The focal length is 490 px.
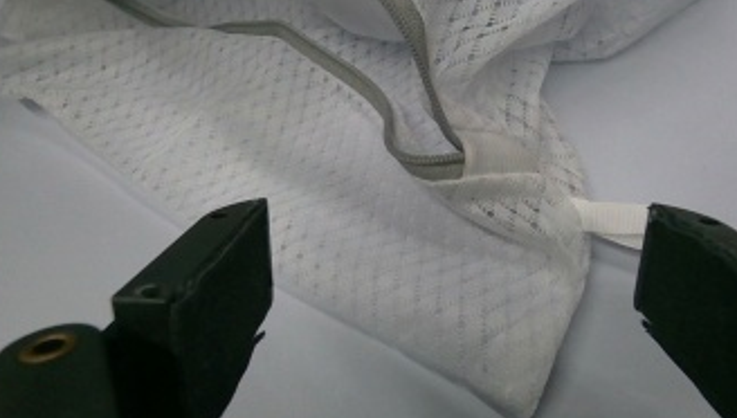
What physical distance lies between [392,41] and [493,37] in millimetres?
56

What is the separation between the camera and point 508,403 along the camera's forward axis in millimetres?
118

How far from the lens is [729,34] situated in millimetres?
174

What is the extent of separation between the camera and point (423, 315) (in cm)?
13.5

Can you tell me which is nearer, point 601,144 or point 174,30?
point 601,144

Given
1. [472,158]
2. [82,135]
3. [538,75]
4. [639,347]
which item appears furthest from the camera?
[82,135]

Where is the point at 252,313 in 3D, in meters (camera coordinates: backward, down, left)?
(-0.086, 0.018, 0.019)

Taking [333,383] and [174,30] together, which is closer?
[333,383]

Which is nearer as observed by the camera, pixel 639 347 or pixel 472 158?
pixel 639 347

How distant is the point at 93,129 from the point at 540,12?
0.18 metres

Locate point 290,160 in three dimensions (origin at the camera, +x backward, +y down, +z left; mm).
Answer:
(-175, -17, 27)

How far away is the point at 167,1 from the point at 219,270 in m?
0.20

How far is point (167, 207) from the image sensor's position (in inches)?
6.94

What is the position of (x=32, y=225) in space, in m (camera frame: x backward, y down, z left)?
(-0.186, 0.006, 0.121)

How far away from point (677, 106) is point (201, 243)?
0.16 m

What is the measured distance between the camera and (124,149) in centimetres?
19.7

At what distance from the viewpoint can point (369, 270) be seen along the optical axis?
0.15m

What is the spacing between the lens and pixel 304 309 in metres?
0.14

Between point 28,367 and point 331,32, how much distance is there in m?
0.17

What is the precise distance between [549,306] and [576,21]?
4.24 inches

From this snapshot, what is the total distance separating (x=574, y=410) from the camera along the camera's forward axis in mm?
114

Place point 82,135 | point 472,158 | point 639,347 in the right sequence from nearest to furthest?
point 639,347 < point 472,158 < point 82,135

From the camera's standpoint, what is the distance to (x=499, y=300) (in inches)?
5.23
